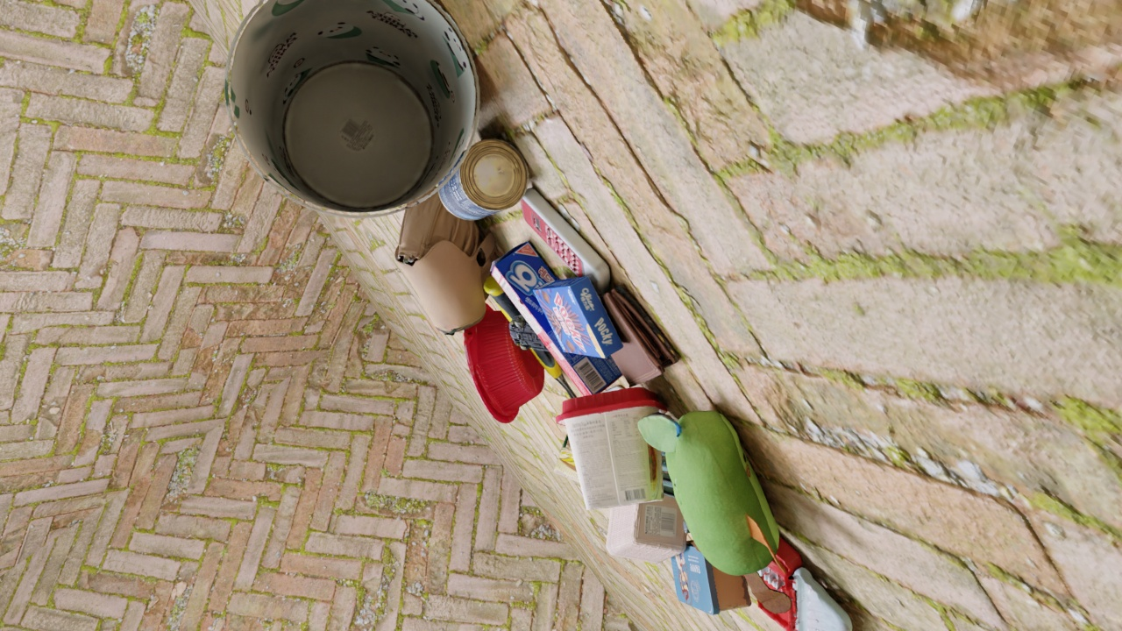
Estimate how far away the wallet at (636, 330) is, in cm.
86.2
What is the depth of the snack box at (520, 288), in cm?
100.5
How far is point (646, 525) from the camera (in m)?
1.08
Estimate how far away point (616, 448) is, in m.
0.86
